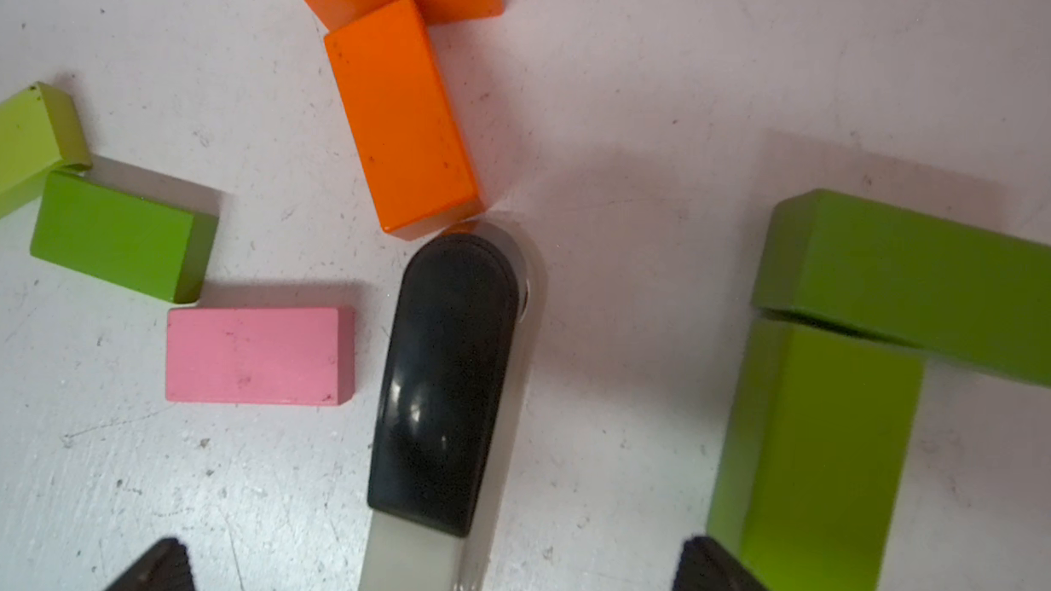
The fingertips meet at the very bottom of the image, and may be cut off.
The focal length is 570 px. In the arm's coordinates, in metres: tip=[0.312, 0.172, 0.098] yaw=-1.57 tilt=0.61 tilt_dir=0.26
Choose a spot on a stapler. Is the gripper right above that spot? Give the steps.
Stapler: at (446, 372)
Going straight down, the gripper lands at: (473, 503)
Gap right in the image ~ -0.006 m
Gap up in the image ~ 0.027 m
Image right, in the arm's axes = (cos(yaw), sin(yaw)) = (cos(-1.57), sin(-1.57)) = (0.001, -1.000)
Image up, in the arm's axes = (-sin(yaw), cos(yaw)) = (1.000, 0.001)
Move = gap right * image right + gap up * image up = -0.006 * (0.001, -1.000) + 0.027 * (1.000, 0.001) = (0.027, 0.006) m
Goal = tip + move = (0.312, 0.172) + (0.027, 0.006) = (0.339, 0.178) m
Length of the move = sqrt(0.027**2 + 0.006**2) = 0.028 m
Lined up (within 0.02 m)? 0.028 >= 0.02, so no
